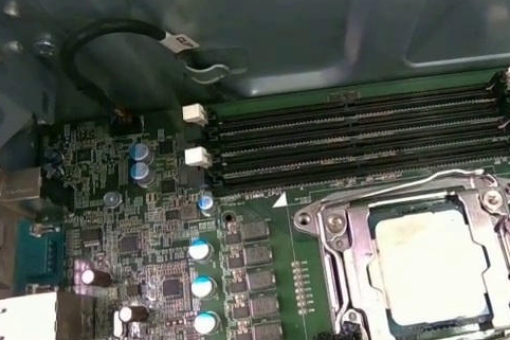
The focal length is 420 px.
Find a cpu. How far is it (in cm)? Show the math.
Location: (429, 264)
Edges: (370, 276), (487, 258)
Apparent span = sqrt((487 - 370)**2 + (276 - 258)**2) = 118 px
Physical span ~ 5.0 cm
Depth = focal length * physical span / apparent span = 420 * 5.0 / 118 = 17.8 cm
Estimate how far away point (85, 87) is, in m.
0.16
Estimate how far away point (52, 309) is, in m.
0.14
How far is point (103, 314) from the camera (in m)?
0.17
